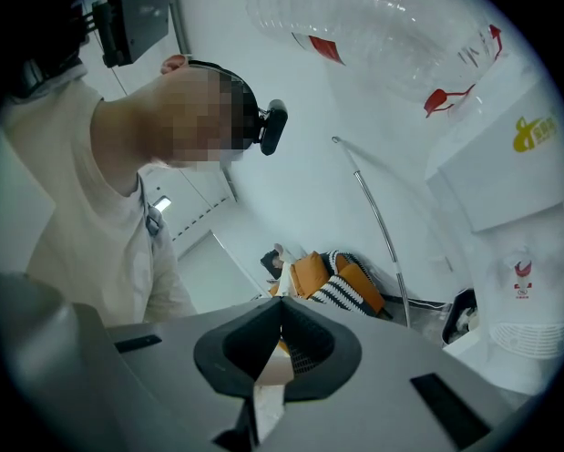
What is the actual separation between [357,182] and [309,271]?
74.8 cm

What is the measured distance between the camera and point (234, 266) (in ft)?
10.898

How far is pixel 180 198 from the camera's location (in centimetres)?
236.7

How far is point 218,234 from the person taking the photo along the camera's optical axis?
132.85 inches

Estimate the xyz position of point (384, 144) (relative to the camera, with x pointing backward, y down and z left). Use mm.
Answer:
(-356, -271, -340)

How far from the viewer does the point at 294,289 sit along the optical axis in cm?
155.6

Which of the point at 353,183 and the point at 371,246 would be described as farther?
the point at 371,246

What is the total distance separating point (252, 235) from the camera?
3.376 meters

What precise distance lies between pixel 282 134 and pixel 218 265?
3432 millimetres

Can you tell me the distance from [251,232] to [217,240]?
98.2cm

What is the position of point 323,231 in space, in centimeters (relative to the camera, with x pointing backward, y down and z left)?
(-108.4, 4.0, -33.9)

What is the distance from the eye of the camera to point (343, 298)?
709 mm

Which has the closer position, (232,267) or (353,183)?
(353,183)

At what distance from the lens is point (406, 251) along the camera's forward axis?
51.9 centimetres

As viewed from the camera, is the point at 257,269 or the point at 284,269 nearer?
the point at 284,269

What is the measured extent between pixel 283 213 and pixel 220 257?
2.595 metres

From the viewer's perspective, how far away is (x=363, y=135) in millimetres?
398

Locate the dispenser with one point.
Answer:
(525, 233)
